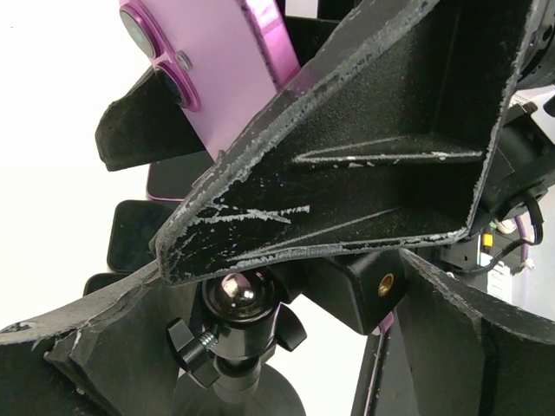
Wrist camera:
I'd like the distance from the camera to the surface at (323, 359). Report lengths in centimetres. Tell me briefly.
Answer:
About 32.1 cm.
Estimate how far from the lens the surface at (55, 171) is. Report lengths in centimetres. Tell me briefly.
Answer:
The camera is 36.8 cm from the surface at (55, 171).
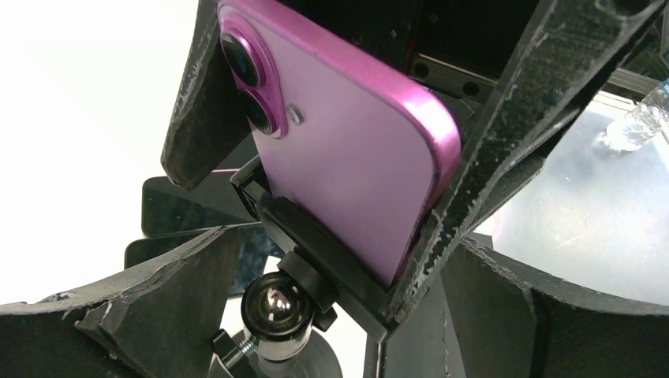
I'd like the distance from the camera to the surface at (566, 90). Report lengths in centimetres. Tell me briefly.
Answer:
About 6.2 cm.
Estimate how far from the lens the surface at (567, 162) is. Report lengths in centimetres. Tell me briefly.
Answer:
The camera is 54.1 cm from the surface at (567, 162).
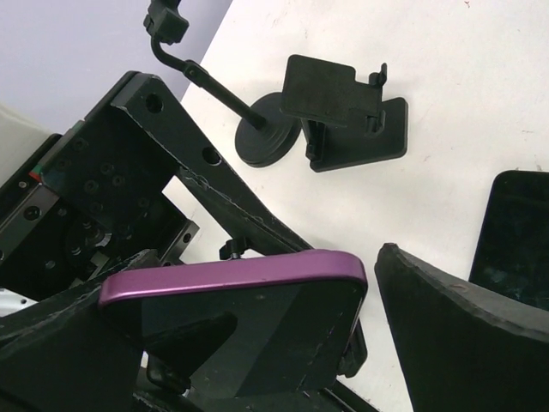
I'd like the distance from the camera to the surface at (78, 293). Report lengths in centimetres. Tell me briefly.
Answer:
About 9.6 cm.
Estimate how far from the lens the surface at (532, 85) is. Report lengths in centimetres. Tell me briefly.
Answer:
The camera is 32.6 cm from the surface at (532, 85).
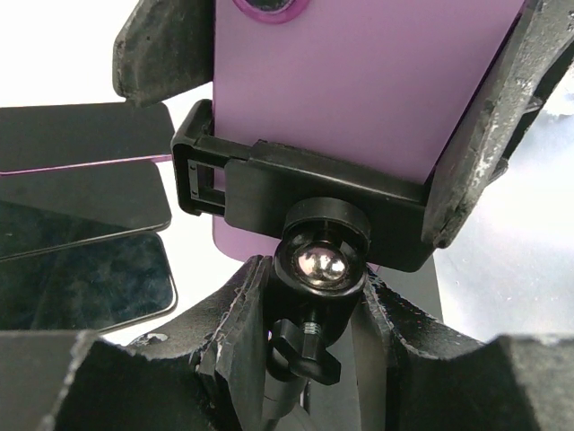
I'd like the distance from the camera to the surface at (554, 282). Report lengths in centimetres. Tell me briefly.
Answer:
About 39.7 cm.
Estimate how far from the lens the surface at (19, 153) is. Report lengths in centimetres. Tell me briefly.
Answer:
The camera is 33.4 cm from the surface at (19, 153).
